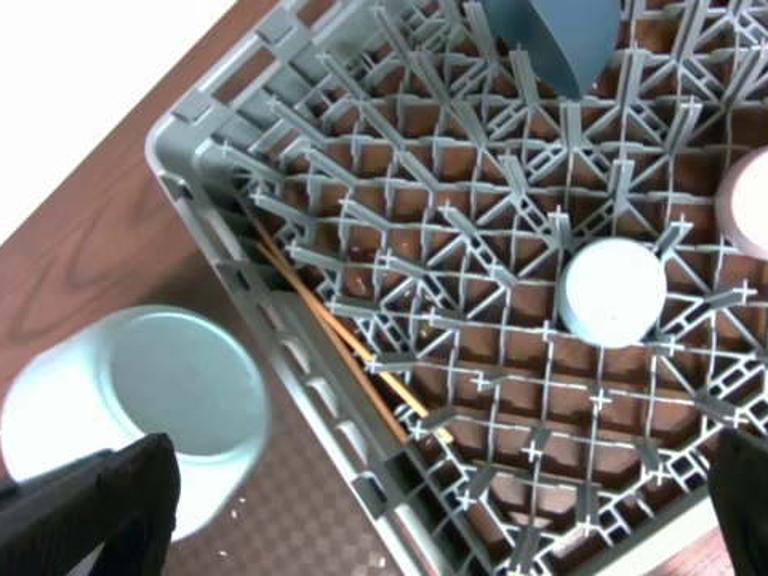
fingers to the white cup at (x=151, y=373) forward along the tool axis ... 130 millimetres
the white cup at (x=151, y=373) left-right relation to gripper ... left
